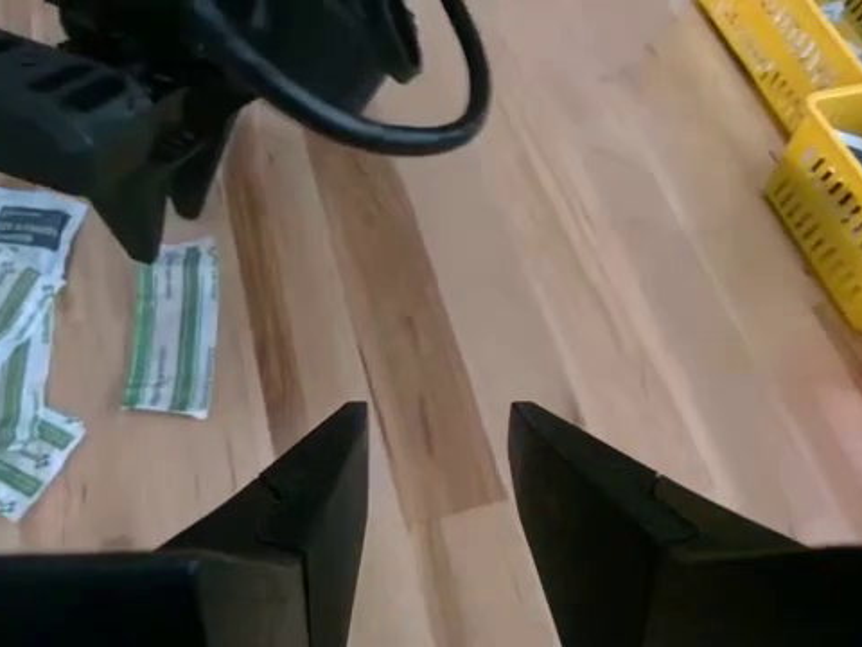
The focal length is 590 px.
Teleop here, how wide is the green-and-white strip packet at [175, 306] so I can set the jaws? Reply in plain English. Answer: My estimate is 3.5 centimetres.
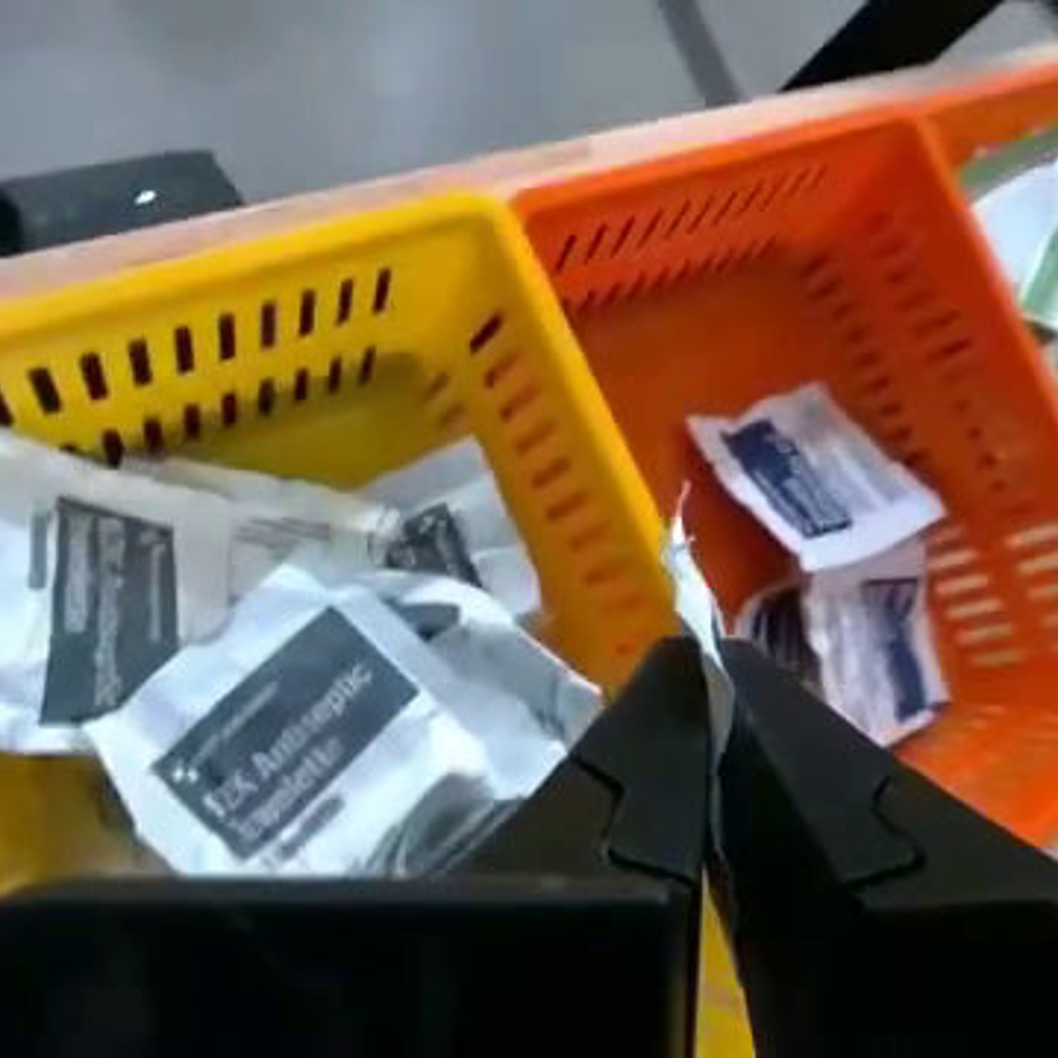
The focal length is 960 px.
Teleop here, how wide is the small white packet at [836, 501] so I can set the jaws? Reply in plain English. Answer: My estimate is 4.7 centimetres.
